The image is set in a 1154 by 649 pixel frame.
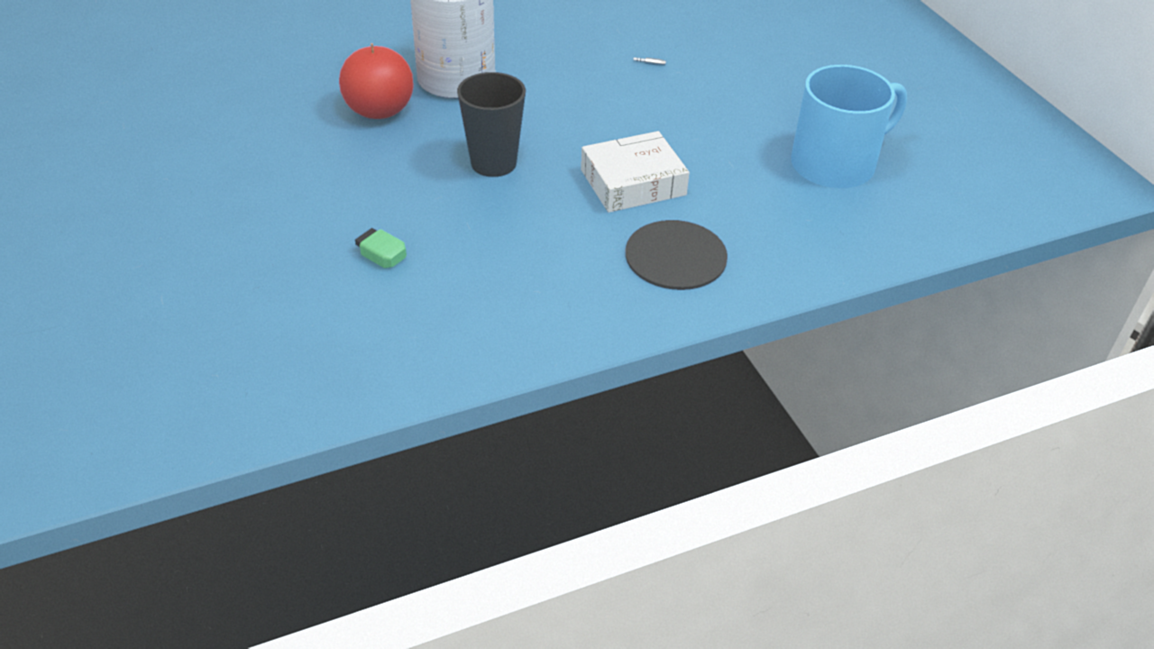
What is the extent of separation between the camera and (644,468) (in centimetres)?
190.2

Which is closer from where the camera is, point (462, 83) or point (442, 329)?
point (442, 329)

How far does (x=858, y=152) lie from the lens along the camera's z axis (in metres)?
1.067

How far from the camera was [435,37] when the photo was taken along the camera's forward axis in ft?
3.719

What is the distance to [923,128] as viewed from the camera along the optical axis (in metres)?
1.174

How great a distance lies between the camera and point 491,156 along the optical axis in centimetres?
107.1

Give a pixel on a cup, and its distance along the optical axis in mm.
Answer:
[492, 124], 1041 mm

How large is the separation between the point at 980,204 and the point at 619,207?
0.355 meters

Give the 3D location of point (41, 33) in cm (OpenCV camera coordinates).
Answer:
(-61.1, -33.1, 126.2)

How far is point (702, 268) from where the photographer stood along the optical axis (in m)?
0.999

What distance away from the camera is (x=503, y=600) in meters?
0.398

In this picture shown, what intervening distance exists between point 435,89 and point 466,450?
877mm

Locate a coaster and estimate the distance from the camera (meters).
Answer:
(676,254), 1.011 meters

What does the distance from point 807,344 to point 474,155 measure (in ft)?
3.116

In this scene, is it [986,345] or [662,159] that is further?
[986,345]

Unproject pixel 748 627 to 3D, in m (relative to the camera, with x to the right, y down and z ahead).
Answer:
(0.075, 0.133, 0.484)

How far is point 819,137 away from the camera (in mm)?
1066

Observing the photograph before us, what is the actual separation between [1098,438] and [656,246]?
22.07 inches

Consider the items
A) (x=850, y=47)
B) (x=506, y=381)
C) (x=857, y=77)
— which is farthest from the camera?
(x=850, y=47)
